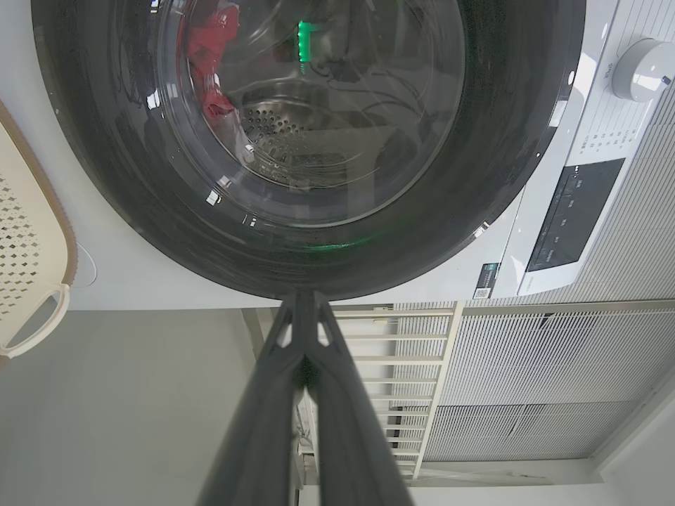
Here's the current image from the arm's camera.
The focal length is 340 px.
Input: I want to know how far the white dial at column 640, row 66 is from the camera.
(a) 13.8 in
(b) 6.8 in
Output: a
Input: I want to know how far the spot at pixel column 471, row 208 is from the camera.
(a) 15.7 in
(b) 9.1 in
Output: a
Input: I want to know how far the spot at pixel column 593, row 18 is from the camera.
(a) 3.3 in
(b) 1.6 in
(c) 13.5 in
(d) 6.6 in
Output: c
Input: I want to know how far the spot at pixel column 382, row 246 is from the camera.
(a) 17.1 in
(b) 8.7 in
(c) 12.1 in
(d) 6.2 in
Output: a
